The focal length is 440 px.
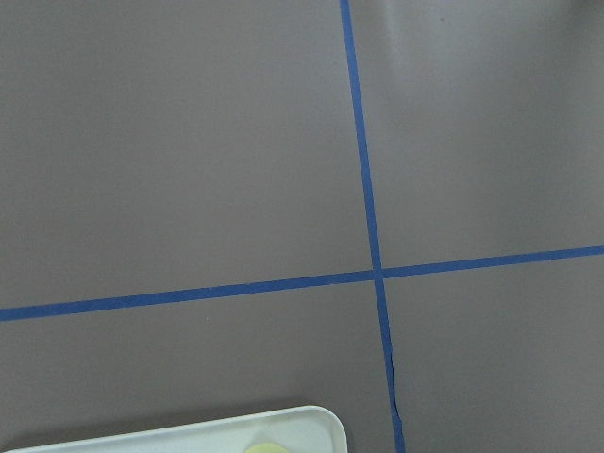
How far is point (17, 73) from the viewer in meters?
0.390

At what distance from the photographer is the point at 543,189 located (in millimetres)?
509

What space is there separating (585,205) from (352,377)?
13.77 inches

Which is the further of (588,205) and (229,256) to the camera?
(588,205)

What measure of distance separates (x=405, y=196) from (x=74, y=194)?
0.320 meters

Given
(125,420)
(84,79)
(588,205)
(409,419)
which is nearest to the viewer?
(125,420)

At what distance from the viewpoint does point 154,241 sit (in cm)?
39.9

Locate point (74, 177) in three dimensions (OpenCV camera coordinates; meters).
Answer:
(-0.203, -0.046, 0.390)

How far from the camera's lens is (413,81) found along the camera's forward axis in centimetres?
48.7

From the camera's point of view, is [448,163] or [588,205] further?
[588,205]

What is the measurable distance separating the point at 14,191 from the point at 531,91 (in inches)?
22.03

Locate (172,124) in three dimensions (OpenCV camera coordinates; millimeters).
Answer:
(-124, -100, 417)

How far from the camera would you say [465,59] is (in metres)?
0.508

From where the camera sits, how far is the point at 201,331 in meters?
0.398

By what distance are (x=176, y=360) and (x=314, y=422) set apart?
14.0 centimetres

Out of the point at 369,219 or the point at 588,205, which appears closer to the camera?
the point at 369,219

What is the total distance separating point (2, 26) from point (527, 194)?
558 mm

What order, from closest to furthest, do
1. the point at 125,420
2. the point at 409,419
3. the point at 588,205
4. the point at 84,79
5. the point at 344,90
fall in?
the point at 125,420
the point at 84,79
the point at 409,419
the point at 344,90
the point at 588,205

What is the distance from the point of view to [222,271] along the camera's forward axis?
0.410 meters

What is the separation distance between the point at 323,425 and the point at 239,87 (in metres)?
0.336

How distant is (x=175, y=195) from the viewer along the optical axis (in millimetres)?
409

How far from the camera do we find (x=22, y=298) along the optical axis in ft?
1.204

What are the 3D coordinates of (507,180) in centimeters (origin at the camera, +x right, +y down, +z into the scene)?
(23.3, -5.5, 49.9)
